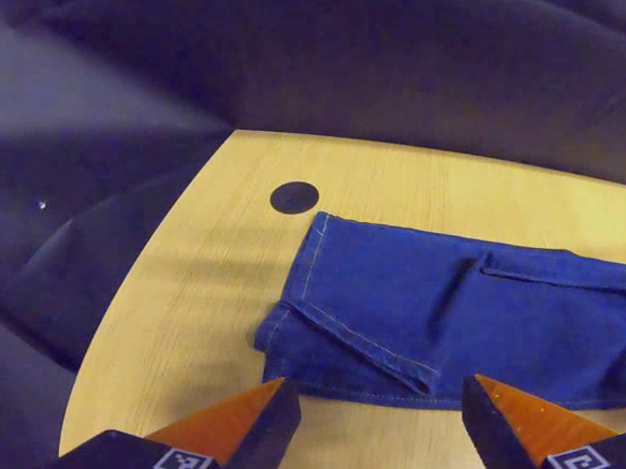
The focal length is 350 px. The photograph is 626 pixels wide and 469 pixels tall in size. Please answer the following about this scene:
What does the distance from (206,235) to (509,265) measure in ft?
0.964

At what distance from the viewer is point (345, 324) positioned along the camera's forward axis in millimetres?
251

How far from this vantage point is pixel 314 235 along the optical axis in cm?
32.0

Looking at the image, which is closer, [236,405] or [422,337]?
[236,405]

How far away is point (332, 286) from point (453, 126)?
0.830 feet

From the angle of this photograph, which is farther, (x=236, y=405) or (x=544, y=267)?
(x=544, y=267)

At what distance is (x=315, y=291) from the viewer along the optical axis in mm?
278

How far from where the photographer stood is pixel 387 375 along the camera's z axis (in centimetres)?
22.1

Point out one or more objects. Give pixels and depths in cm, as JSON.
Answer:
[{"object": "jeans", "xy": [492, 323], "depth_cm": 24.0}]

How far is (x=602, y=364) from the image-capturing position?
0.625 feet

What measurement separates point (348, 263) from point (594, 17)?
351 millimetres

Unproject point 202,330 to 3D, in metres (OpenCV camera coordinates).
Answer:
(-0.094, 0.088, 0.266)

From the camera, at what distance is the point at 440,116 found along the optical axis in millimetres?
347

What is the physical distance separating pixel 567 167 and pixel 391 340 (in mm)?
366

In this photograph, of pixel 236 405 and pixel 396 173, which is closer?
pixel 236 405

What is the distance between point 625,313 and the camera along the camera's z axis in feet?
0.722

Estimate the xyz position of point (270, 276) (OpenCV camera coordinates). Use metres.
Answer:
(-0.038, 0.041, 0.298)

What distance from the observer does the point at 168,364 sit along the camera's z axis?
245mm
